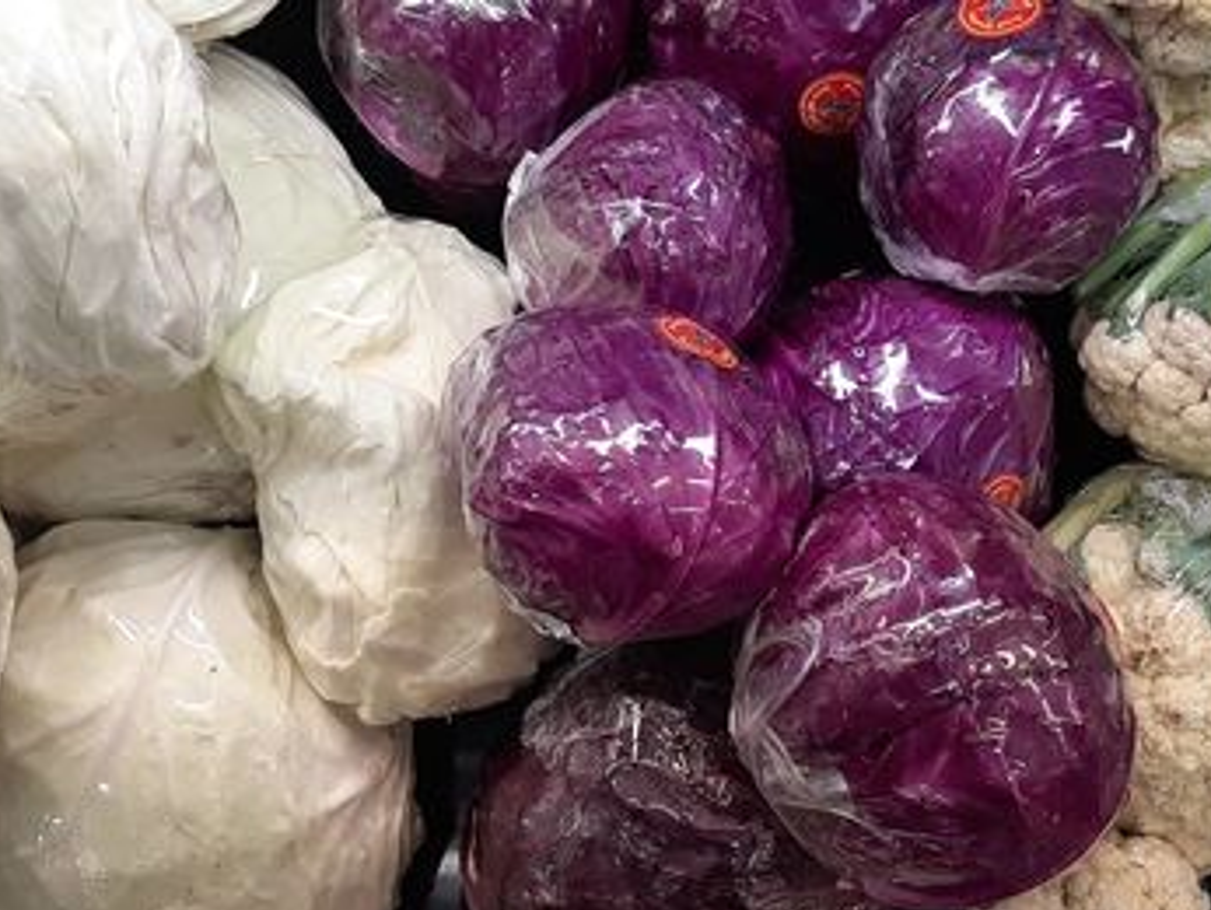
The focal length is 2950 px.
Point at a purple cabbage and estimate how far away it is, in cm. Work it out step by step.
Position in the image: (932, 698)
Edge pixels: (845, 488), (1013, 894)
Span in pixels = √((1013 - 845)² + (894 - 488)²) = 439 px
Physical span ≈ 15.8 cm
Distance from the camera = focal length × physical span / span in pixels = 2950 × 15.8 / 439 = 106.2 cm
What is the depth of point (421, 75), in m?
1.18
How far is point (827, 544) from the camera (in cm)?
107.9
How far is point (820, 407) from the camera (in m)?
1.17
